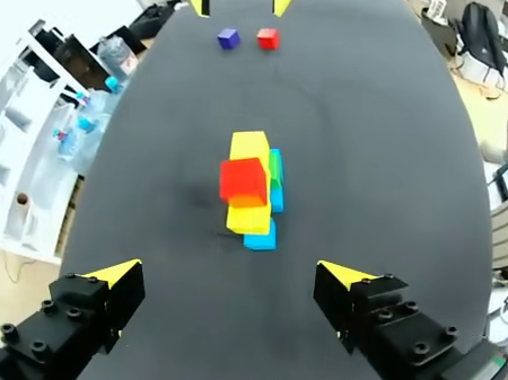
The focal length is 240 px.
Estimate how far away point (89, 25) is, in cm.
169.0
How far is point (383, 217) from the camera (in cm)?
23.1
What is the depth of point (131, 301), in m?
0.089
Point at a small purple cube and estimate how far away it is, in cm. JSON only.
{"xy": [228, 37], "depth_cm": 40.2}
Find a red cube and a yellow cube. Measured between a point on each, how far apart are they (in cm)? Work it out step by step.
Red cube: pixel (243, 177), depth ≈ 17.4 cm
Yellow cube: pixel (243, 220), depth ≈ 19.2 cm
Gap in the image plane ≈ 3.5 cm
Depth gap = 19.2 − 17.4 = 1.8 cm
Distance = √(gap in the image plane² + depth gap²) = √(3.5² + 1.8²) = 3.9 cm
